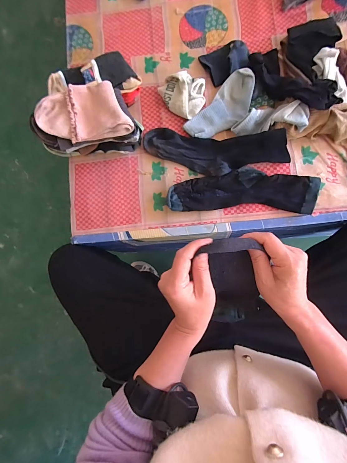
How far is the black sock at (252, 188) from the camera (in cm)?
50.2
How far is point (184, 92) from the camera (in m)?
0.502
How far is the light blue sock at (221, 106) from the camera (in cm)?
52.7
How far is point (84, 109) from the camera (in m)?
0.436
